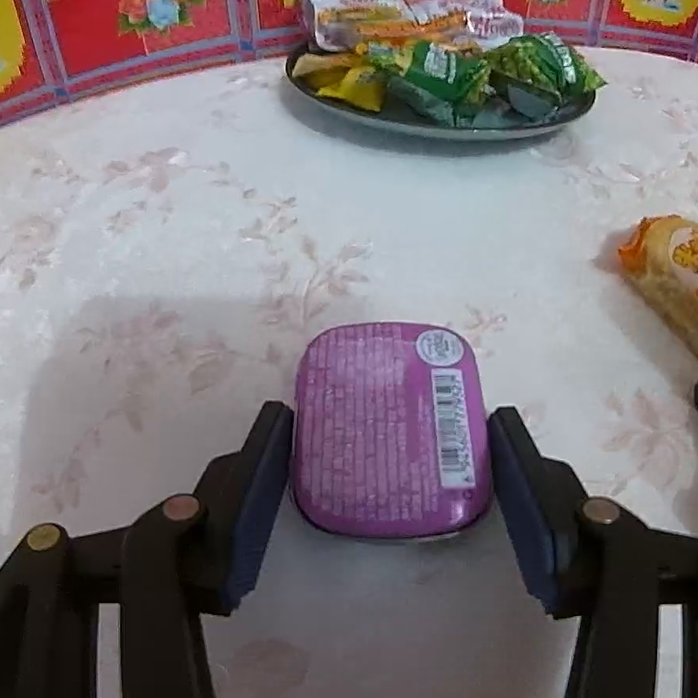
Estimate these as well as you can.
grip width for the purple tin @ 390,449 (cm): 4.5
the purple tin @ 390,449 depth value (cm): 10.4
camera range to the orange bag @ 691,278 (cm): 14.0
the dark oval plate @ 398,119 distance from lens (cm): 21.1
